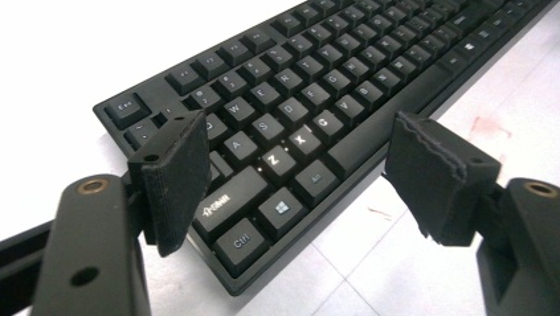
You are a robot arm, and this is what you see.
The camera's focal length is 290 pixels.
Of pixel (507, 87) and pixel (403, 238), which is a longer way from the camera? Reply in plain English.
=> Seen from the camera, of pixel (507, 87) and pixel (403, 238) the further one is pixel (507, 87).
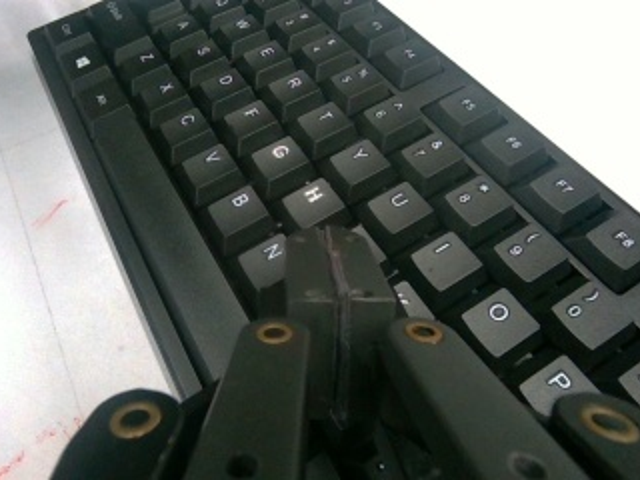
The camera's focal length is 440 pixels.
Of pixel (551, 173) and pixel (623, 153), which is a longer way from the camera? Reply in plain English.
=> Seen from the camera, of pixel (551, 173) and pixel (623, 153) the further one is pixel (623, 153).
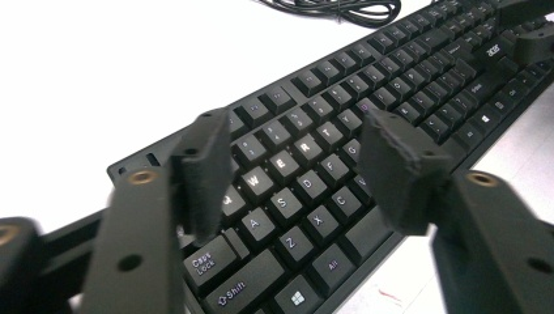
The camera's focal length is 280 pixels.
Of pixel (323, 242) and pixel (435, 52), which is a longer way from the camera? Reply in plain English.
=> Seen from the camera, of pixel (323, 242) and pixel (435, 52) the further one is pixel (435, 52).
